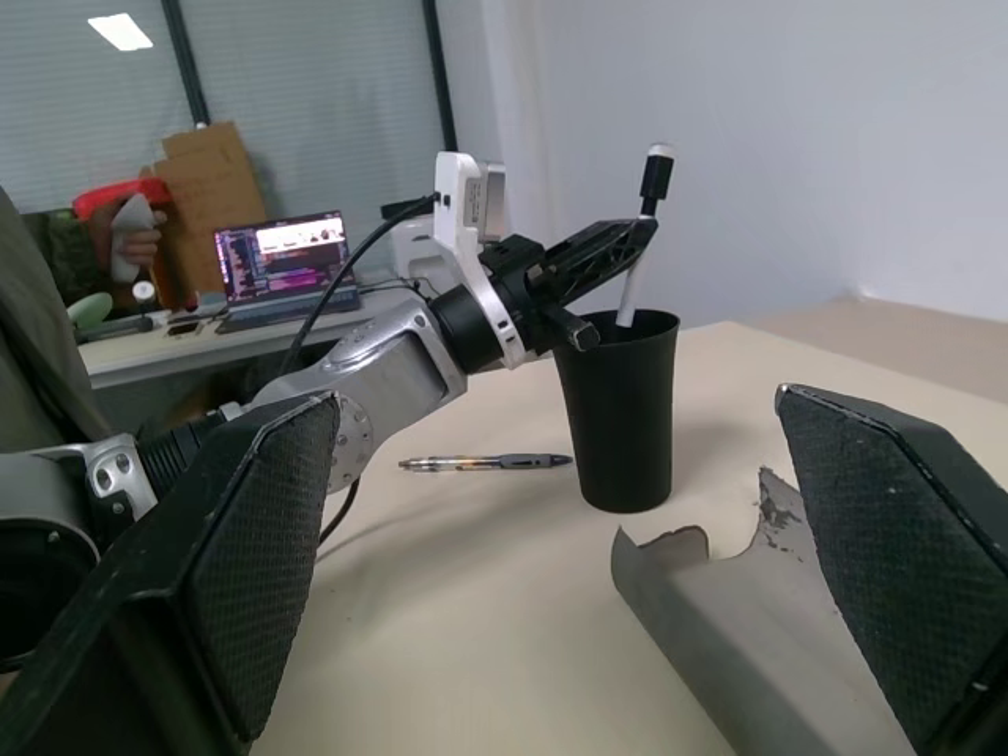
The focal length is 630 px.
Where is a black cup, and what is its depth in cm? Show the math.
Pixel: (618, 385)
Edge pixels: (568, 408), (671, 413)
Size in the image = √((671 − 568)² + (413 − 408)²) = 103 px
True size ≈ 6.5 cm
Distance = focal length × true size / size in the image = 630 × 6.5 / 103 = 39.8 cm
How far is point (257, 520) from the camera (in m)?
0.070
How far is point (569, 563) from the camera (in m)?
0.358
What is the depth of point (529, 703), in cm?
26.7
